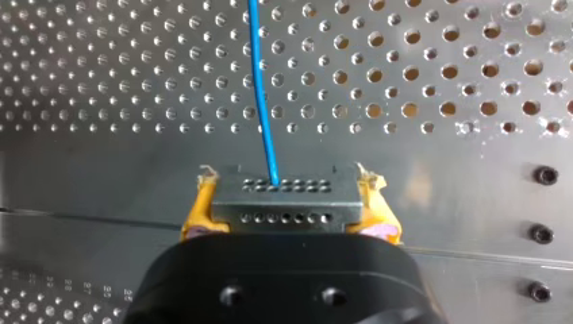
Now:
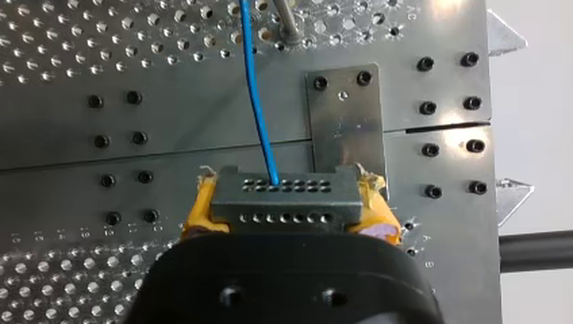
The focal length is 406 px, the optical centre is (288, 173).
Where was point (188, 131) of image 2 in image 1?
out of view
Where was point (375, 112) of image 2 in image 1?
out of view
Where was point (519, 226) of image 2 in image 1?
out of view
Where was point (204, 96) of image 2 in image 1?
out of view
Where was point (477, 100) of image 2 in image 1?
out of view
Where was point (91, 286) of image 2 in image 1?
out of view
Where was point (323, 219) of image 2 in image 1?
moved
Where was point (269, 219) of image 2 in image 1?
moved
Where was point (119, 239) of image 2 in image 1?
out of view
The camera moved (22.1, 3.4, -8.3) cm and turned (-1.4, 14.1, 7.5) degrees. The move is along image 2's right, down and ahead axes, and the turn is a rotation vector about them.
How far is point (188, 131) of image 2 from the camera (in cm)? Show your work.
Same point in image 1: out of view, so can't triangulate
Depth ≈ 32.9 cm
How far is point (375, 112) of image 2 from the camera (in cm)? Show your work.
Same point in image 1: out of view, so can't triangulate
Depth ≈ 30.9 cm
